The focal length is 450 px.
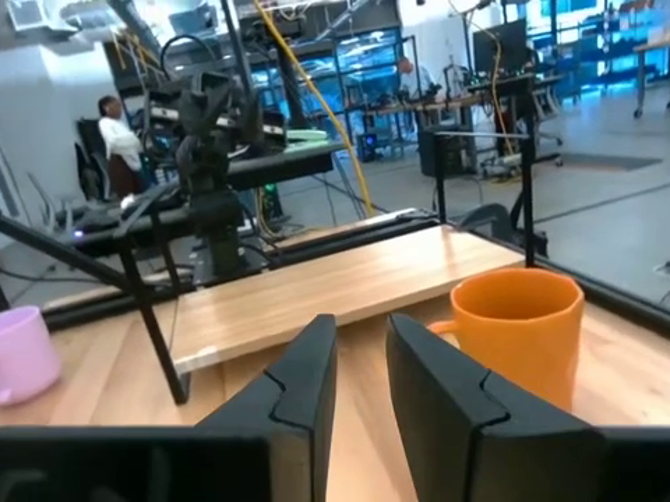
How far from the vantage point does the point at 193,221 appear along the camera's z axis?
69.7 centimetres

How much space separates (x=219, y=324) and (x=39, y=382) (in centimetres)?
22.7

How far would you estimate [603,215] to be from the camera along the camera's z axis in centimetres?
303.8

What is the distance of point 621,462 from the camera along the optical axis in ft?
0.126

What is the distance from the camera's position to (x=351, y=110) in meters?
4.466

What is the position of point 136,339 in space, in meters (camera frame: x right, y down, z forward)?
(-0.278, 0.124, 0.621)

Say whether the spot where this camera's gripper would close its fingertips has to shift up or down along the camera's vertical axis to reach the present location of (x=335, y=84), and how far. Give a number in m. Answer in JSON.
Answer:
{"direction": "up", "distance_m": 1.651}

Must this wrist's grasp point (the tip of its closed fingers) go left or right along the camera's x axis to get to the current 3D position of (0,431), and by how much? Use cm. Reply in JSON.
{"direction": "left", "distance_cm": 3.4}

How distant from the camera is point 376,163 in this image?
465.6 centimetres

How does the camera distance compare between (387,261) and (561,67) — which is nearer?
(387,261)

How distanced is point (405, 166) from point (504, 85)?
1.135m

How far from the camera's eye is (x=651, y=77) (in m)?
4.616

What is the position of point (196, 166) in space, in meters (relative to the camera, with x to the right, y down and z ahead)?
(-0.195, -0.118, 0.628)

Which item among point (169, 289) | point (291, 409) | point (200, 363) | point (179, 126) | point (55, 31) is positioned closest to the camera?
point (291, 409)

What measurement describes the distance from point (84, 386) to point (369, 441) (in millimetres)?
361

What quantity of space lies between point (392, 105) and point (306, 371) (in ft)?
15.225

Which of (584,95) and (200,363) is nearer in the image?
(200,363)

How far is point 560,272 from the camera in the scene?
0.526 m

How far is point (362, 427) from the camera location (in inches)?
14.19

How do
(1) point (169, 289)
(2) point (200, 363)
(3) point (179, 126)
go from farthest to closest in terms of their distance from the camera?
(1) point (169, 289) → (3) point (179, 126) → (2) point (200, 363)

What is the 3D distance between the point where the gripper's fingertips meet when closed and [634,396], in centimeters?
32.4

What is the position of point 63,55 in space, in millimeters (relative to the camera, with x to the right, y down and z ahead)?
(-2599, -1879, 4228)

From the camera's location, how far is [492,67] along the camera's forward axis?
407.5cm

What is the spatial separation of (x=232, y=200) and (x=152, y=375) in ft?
1.022

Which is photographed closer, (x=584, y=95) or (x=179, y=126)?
(x=179, y=126)

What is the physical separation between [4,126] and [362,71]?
3414 millimetres

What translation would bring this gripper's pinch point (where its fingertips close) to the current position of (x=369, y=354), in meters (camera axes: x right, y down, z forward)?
(0.027, 0.088, 0.356)
